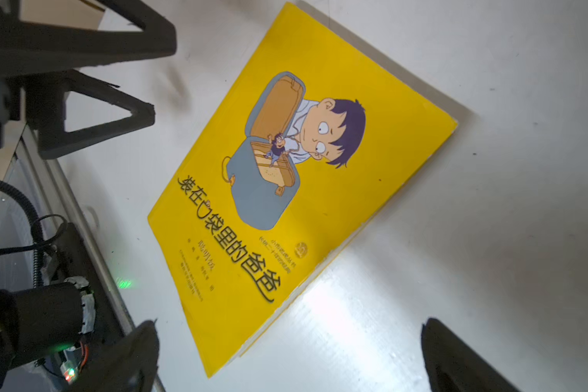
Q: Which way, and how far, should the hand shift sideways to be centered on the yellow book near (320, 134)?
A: 2.3 cm right
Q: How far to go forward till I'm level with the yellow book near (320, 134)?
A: 10.6 cm
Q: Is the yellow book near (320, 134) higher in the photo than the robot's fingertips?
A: yes
